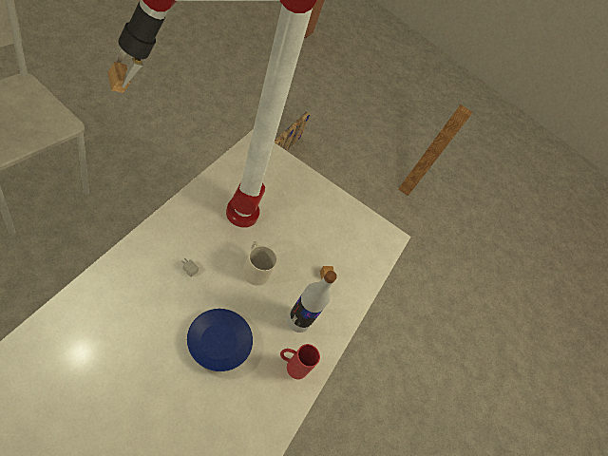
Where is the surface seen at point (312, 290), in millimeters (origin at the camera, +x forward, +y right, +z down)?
(1285, 22, 170)

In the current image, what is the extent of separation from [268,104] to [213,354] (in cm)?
70.2

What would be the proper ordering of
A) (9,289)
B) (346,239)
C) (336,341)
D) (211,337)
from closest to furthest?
(211,337)
(336,341)
(346,239)
(9,289)

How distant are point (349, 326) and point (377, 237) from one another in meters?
0.40

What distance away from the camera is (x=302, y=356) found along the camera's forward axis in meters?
1.38

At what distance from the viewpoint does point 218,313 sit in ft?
4.51

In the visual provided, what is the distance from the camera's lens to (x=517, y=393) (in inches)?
97.21

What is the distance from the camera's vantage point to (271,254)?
1473mm

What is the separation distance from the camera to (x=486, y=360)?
8.296ft

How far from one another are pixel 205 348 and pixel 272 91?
72.2 cm

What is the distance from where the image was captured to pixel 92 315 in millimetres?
1283

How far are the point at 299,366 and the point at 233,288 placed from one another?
1.085 ft

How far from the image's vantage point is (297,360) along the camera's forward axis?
1278mm

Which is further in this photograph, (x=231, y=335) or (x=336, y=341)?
(x=336, y=341)

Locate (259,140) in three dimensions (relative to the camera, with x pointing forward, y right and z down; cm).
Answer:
(129.6, -12.2, -24.3)

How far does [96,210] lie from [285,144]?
112.4cm

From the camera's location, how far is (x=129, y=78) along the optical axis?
4.184ft

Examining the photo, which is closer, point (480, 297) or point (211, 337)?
point (211, 337)

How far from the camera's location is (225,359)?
1320 millimetres

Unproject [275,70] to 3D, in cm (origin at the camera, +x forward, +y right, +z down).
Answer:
(111.7, -6.7, -37.4)

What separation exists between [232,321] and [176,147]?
1604 millimetres

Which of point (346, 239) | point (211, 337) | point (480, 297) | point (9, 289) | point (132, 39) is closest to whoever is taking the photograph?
point (132, 39)

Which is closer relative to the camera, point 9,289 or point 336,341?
point 336,341
